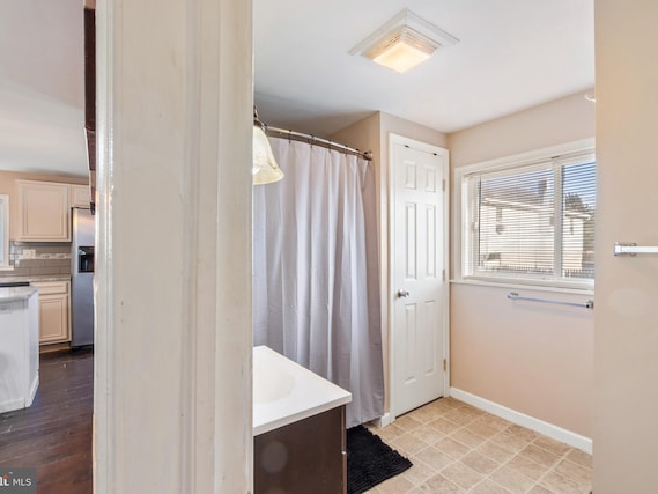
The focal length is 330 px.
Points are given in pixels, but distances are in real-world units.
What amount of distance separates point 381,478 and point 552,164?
2.31 metres

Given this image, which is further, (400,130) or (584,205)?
(400,130)

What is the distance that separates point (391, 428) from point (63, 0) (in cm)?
297

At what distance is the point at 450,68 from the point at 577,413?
2.30m

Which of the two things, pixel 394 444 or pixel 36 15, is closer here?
pixel 36 15

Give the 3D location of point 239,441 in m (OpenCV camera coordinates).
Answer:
(-0.10, 0.23, 0.38)

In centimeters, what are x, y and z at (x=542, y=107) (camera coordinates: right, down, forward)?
(150, -98, 231)

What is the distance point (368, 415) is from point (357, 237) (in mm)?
1285

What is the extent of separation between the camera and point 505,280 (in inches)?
100

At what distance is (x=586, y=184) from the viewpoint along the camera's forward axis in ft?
7.07

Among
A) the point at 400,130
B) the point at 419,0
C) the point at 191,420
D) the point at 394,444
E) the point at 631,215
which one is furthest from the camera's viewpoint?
the point at 400,130

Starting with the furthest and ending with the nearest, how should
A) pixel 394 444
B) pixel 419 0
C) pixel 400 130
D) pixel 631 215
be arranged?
pixel 400 130 > pixel 394 444 > pixel 419 0 > pixel 631 215

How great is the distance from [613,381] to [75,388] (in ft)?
12.8

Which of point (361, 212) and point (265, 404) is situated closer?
point (265, 404)

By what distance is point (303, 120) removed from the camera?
259 centimetres

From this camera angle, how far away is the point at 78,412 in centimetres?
256

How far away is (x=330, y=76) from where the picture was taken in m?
1.93

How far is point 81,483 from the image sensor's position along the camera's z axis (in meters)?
1.81

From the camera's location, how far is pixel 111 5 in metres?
0.33

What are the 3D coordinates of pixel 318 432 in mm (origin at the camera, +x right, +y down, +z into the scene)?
(-34, 610, 1075)

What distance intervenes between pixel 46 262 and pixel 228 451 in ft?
17.3

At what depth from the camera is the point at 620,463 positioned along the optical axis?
3.59ft

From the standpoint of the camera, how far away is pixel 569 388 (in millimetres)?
2161
